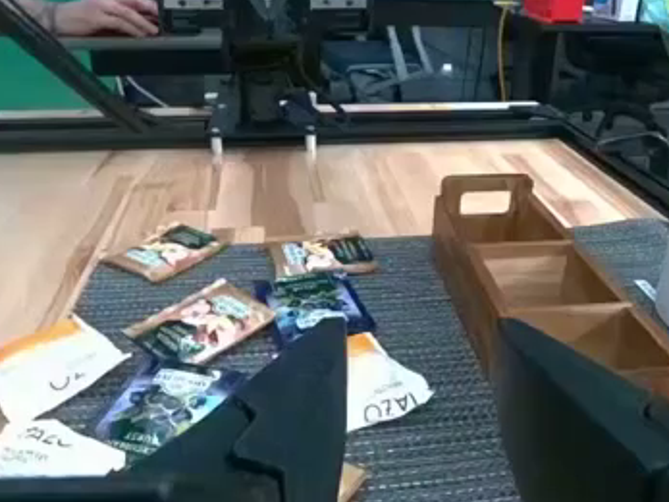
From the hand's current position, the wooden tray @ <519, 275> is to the right.
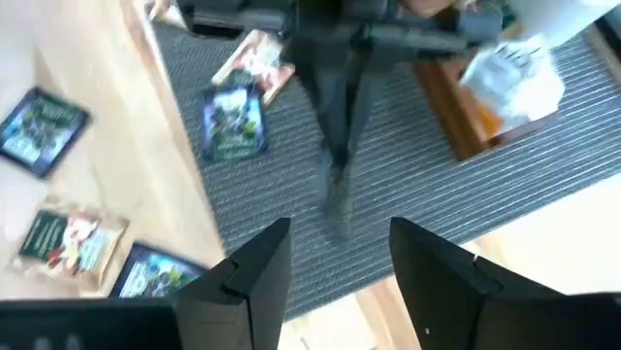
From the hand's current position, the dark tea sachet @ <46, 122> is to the left.
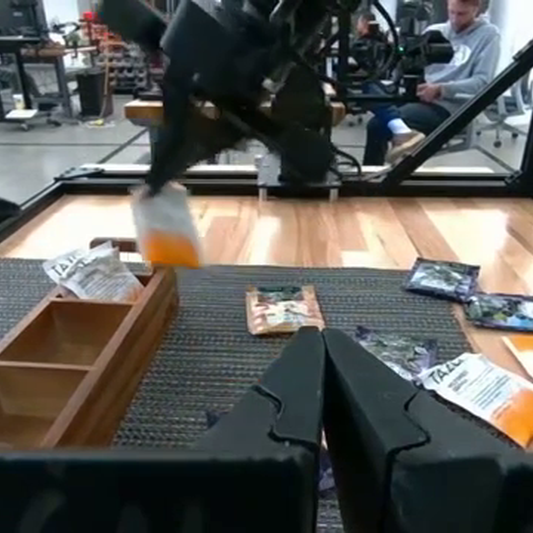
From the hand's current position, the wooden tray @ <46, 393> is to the left.
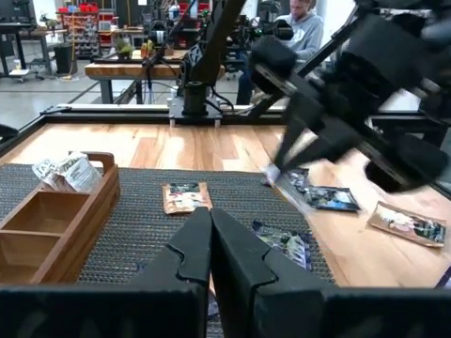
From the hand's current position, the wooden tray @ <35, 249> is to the left.
